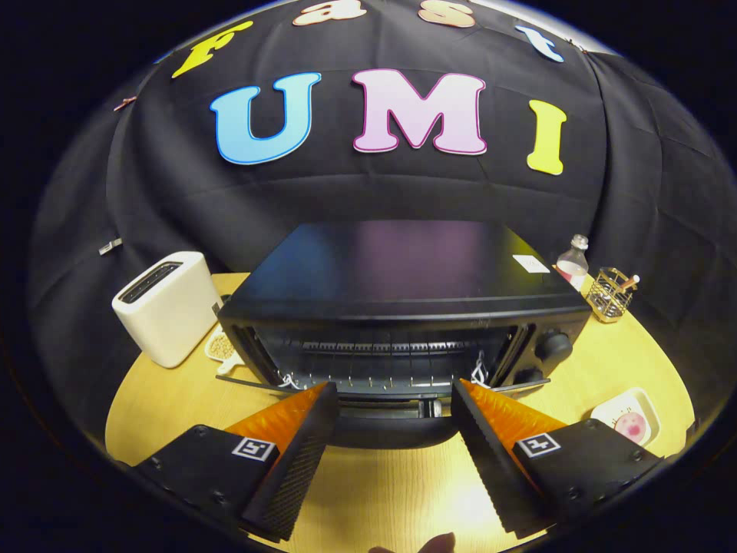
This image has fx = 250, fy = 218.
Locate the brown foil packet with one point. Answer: There isn't a brown foil packet in this view.
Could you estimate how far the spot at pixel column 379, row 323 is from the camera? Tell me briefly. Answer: Roughly 7.0 inches from the viewpoint.
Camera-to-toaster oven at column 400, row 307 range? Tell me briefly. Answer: 7.4 inches.
